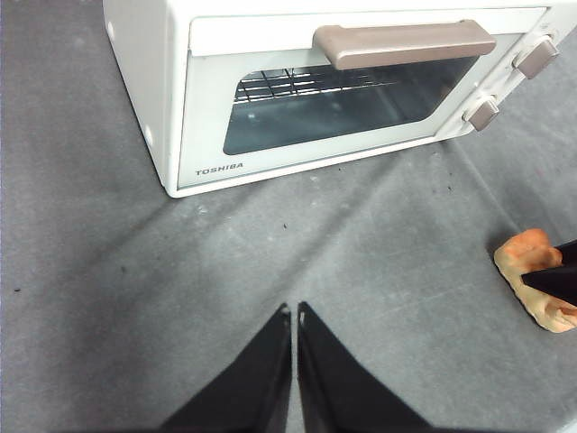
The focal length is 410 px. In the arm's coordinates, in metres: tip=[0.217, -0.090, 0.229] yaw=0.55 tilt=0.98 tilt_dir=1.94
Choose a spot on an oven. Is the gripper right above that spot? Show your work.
Oven: pixel (265, 90)
Where the gripper would land: (225, 412)
Error right in the picture ~ 0.010 m
Error up in the picture ~ 0.306 m
Picture right, in the arm's axes = (cos(yaw), sin(yaw)) = (cos(0.55), sin(0.55)) = (0.853, 0.523)
Picture up, in the arm's axes = (-sin(yaw), cos(yaw)) = (-0.523, 0.853)
Move = error right * picture right + error up * picture up = 0.010 * (0.853, 0.523) + 0.306 * (-0.523, 0.853) = (-0.152, 0.266) m
New position = tip + move = (0.217, -0.090) + (-0.152, 0.266) = (0.065, 0.176) m
Distance to move = sqrt((-0.152)**2 + 0.266**2) = 0.306 m
Lined up (within 0.02 m)? 0.306 >= 0.02, so no
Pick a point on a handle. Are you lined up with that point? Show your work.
Handle: pixel (365, 47)
Where the gripper would land: (225, 412)
Error right in the picture ~ 0.046 m
Error up in the picture ~ 0.164 m
Picture right, in the arm's axes = (cos(yaw), sin(yaw)) = (cos(0.55), sin(0.55)) = (0.853, 0.523)
Picture up, in the arm's axes = (-sin(yaw), cos(yaw)) = (-0.523, 0.853)
Move = error right * picture right + error up * picture up = 0.046 * (0.853, 0.523) + 0.164 * (-0.523, 0.853) = (-0.047, 0.164) m
New position = tip + move = (0.217, -0.090) + (-0.047, 0.164) = (0.170, 0.074) m
Distance to move = sqrt((-0.047)**2 + 0.164**2) = 0.171 m
Lined up (within 0.02 m)? 0.171 >= 0.02, so no
